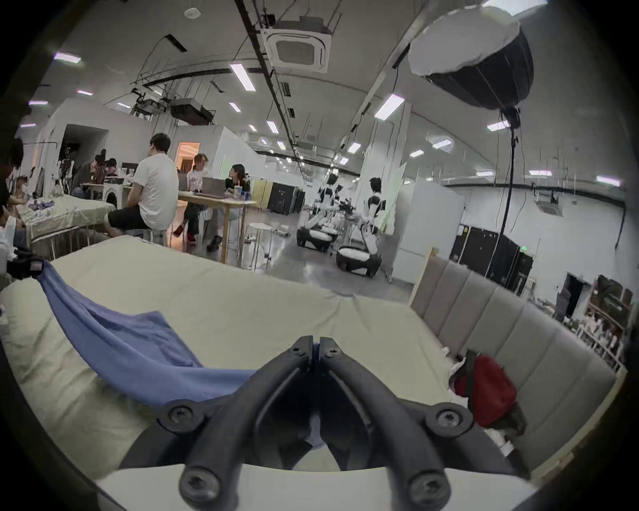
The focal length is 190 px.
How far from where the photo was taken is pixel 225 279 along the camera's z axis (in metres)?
0.813

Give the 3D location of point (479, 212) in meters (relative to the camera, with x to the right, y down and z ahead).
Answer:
(6.159, -1.666, 5.450)

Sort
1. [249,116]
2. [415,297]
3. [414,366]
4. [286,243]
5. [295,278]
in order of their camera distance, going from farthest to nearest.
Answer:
[249,116]
[286,243]
[295,278]
[415,297]
[414,366]

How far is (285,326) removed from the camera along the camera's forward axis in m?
0.631

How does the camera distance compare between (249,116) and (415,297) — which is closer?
(415,297)

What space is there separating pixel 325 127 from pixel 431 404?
9.804 m

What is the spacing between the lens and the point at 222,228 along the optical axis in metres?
2.274

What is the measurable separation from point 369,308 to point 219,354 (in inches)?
28.25

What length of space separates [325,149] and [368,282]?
303.31 inches

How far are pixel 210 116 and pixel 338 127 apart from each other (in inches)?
216.38

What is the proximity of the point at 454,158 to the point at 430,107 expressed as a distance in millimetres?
3112

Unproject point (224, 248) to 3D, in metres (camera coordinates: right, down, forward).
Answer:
(-0.942, -0.070, 1.731)

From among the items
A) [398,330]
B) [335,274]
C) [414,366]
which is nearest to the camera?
[414,366]

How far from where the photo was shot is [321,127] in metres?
7.704

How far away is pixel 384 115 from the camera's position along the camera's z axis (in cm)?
343.9

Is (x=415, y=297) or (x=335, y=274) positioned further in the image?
(x=335, y=274)

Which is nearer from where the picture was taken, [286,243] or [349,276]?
[349,276]

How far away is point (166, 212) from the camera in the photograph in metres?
1.281

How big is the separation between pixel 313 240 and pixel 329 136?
6.933 meters

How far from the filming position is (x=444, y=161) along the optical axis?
21.812 feet

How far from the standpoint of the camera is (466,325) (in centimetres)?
58.1

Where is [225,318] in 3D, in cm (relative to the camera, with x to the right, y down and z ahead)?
(-32.0, 21.3, 57.0)

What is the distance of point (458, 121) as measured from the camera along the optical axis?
159.78 inches
